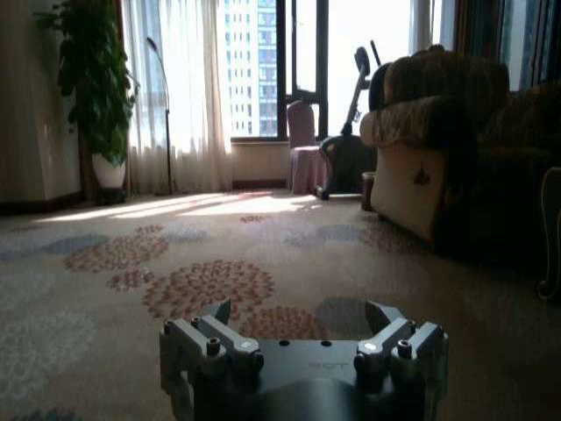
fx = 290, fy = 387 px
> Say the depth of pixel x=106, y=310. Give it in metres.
1.136
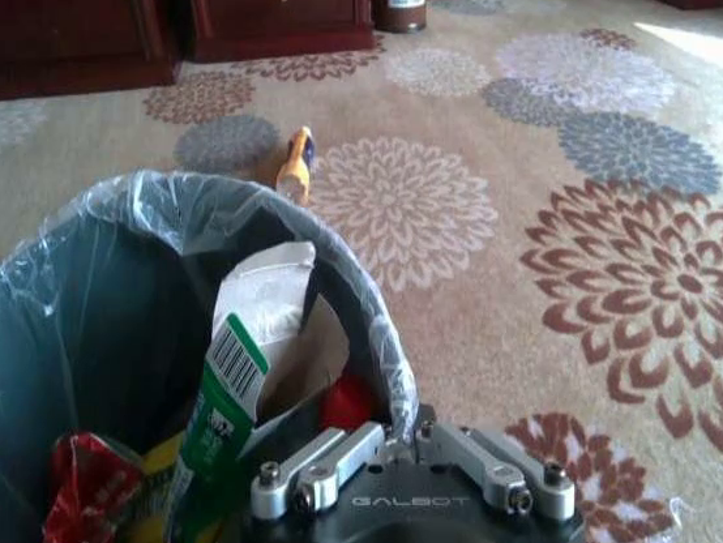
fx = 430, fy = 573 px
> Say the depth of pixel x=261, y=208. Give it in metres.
0.227
